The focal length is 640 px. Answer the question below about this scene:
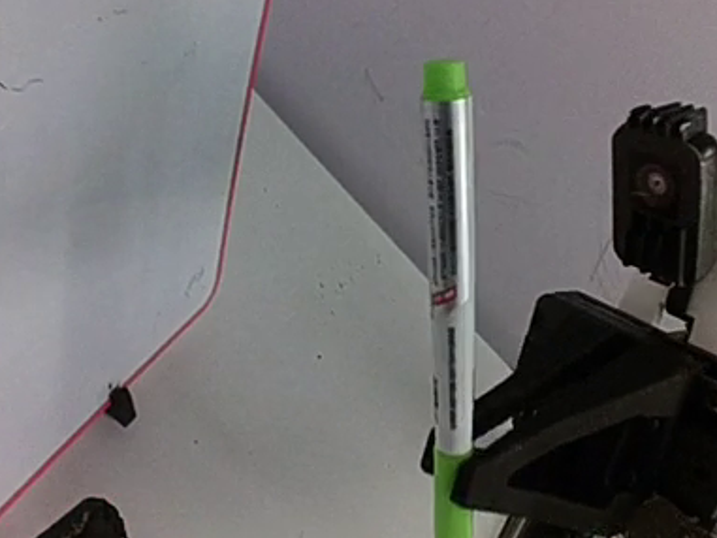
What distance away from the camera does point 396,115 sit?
0.760 m

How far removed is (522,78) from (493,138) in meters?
0.077

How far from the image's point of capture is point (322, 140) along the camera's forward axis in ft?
2.677

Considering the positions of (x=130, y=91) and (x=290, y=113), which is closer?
(x=130, y=91)

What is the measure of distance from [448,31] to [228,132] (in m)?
0.381

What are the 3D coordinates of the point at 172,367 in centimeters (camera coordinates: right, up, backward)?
(-14.5, -7.9, -48.5)

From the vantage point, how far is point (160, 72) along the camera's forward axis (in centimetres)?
31.1

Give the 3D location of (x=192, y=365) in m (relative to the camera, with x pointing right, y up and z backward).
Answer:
(-0.132, -0.079, -0.500)

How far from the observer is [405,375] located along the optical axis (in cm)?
64.4

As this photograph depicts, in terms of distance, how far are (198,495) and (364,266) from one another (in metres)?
0.348

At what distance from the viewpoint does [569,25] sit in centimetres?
62.6

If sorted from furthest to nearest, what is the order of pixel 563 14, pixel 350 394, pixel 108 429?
pixel 563 14
pixel 350 394
pixel 108 429

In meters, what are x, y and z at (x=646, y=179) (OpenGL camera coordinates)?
(0.091, 0.027, -0.188)

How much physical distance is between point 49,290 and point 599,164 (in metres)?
0.567

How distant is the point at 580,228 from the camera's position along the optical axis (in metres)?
0.694

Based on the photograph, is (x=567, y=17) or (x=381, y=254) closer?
(x=567, y=17)

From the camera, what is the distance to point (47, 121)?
24.6 centimetres

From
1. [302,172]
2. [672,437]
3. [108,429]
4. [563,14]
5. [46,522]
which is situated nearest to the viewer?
[672,437]

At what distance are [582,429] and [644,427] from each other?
3.5 centimetres

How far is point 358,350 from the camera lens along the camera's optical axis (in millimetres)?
624

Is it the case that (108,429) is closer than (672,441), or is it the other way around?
(672,441)

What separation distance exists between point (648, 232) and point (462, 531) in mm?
111

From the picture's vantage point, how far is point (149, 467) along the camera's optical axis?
42.2 centimetres
